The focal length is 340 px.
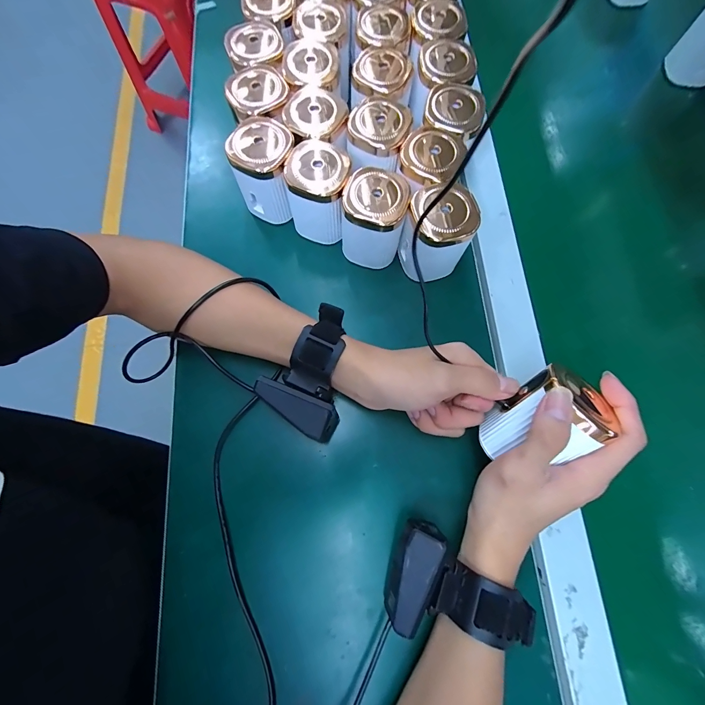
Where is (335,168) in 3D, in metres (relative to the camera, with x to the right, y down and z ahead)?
(-0.015, -0.161, 0.293)

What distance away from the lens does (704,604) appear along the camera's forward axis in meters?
0.537

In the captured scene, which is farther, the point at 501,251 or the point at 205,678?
the point at 501,251

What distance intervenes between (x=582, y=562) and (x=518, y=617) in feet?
0.296

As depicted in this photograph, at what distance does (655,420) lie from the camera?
638mm

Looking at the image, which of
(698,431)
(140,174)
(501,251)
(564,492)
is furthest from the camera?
(140,174)

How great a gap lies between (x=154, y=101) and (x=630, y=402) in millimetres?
1637

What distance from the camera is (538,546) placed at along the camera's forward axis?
0.903 feet

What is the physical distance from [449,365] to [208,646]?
0.960 ft

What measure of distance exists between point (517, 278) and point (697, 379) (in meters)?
0.507

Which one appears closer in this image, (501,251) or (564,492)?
(564,492)

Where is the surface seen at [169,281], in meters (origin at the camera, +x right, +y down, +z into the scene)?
(-0.153, -0.059, 0.282)

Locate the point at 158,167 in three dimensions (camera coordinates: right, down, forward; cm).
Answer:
(-79.8, -76.0, 137.9)

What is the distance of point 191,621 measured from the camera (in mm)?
275

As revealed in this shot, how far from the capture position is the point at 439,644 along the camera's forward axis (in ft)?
0.756

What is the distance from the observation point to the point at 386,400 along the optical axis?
24.8 cm

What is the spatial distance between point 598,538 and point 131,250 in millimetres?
934

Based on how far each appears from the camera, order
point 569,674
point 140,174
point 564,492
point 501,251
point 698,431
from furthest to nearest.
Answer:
point 140,174
point 698,431
point 501,251
point 569,674
point 564,492

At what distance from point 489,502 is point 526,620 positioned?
0.072m

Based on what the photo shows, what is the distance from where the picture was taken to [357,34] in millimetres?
335

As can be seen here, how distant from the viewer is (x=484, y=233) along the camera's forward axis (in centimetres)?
34.0

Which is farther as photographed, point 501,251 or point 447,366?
point 501,251

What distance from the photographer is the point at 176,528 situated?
0.289 metres
